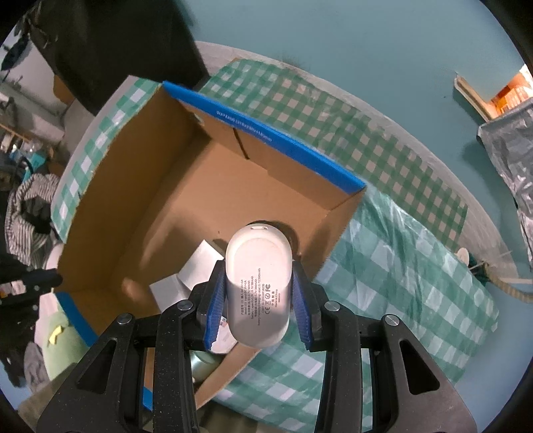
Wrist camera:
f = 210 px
Locate the white rounded power bank in 3D relative to the camera. Output x, y, z in inches, where the axes are x right, y up, z forward.

(0.0, -0.8, 4.1)

